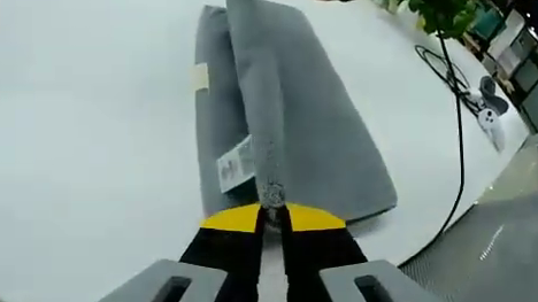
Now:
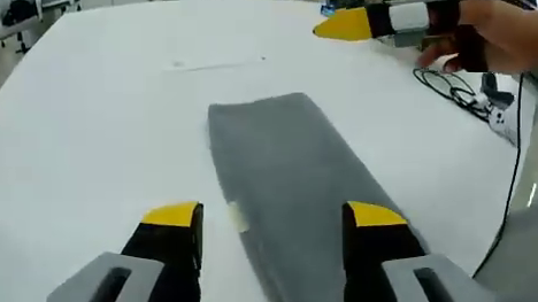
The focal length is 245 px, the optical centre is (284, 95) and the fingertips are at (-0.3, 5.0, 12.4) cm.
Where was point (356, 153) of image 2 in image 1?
[341, 77]
